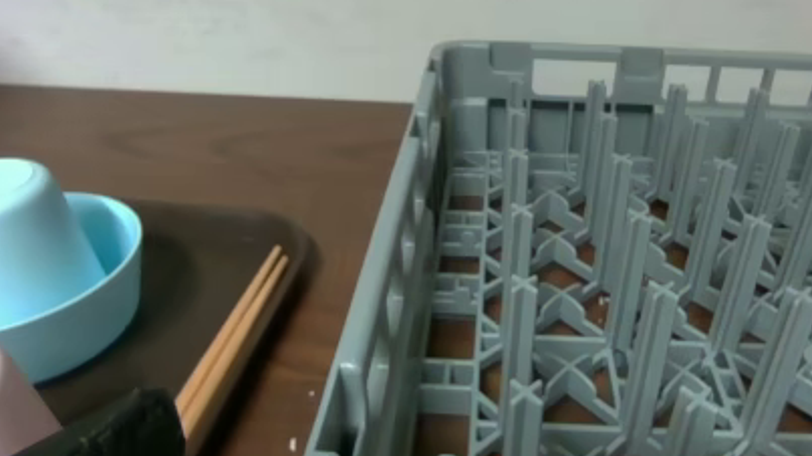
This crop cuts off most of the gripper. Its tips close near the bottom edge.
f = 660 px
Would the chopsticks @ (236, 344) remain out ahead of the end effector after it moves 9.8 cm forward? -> Yes
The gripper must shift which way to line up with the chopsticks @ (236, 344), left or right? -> For the chopsticks @ (236, 344), it's left.
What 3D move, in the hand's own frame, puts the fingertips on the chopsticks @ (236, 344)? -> It's 12.6 cm to the left, 12.6 cm down and 19.1 cm forward in the gripper's frame.
